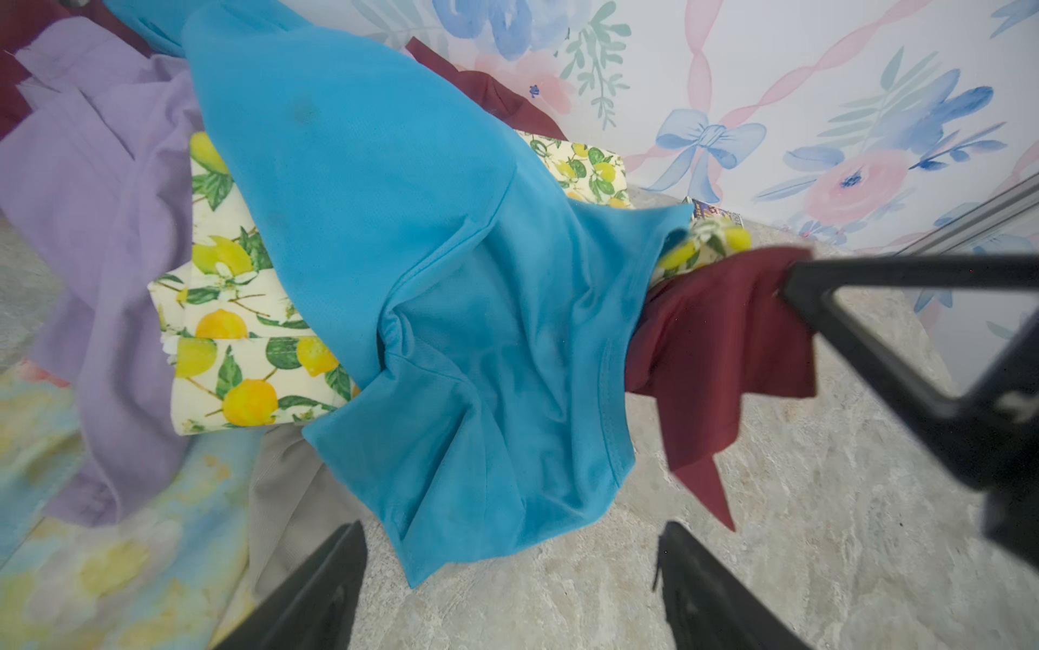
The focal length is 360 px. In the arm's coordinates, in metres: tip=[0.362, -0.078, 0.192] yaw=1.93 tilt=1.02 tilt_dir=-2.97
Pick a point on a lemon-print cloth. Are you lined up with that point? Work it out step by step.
Lemon-print cloth: pixel (225, 315)
Going straight down, the gripper lands at: (436, 553)
Offset right in the image: about -0.114 m
Offset up in the image: about 0.089 m
Image right, in the arm's axes = (cos(yaw), sin(yaw)) = (cos(1.93), sin(1.93)) = (-0.352, 0.936)
Image up, in the arm's axes = (-sin(yaw), cos(yaw)) = (-0.936, -0.352)
Move = offset right * image right + offset up * image up = -0.114 * (-0.352, 0.936) + 0.089 * (-0.936, -0.352) = (-0.043, -0.138) m
New position = tip + move = (0.362, -0.078) + (-0.043, -0.138) = (0.319, -0.216) m
Length of the move = sqrt((-0.043)^2 + (-0.138)^2) = 0.145 m
Lined up (within 0.02 m)? 0.145 >= 0.02, so no
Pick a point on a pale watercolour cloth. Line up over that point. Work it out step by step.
Pale watercolour cloth: pixel (85, 561)
Going straight down, the gripper lands at: (436, 553)
Offset right in the image: about -0.166 m
Offset up in the image: about -0.004 m
Image right, in the arm's axes = (cos(yaw), sin(yaw)) = (cos(1.93), sin(1.93)) = (-0.352, 0.936)
Image up, in the arm's axes = (-sin(yaw), cos(yaw)) = (-0.936, -0.352)
Move = offset right * image right + offset up * image up = -0.166 * (-0.352, 0.936) + (-0.004) * (-0.936, -0.352) = (0.062, -0.154) m
New position = tip + move = (0.362, -0.078) + (0.062, -0.154) = (0.424, -0.232) m
Length of the move = sqrt(0.062^2 + (-0.154)^2) = 0.166 m
Lined up before the move (within 0.02 m)? 0.166 >= 0.02, so no
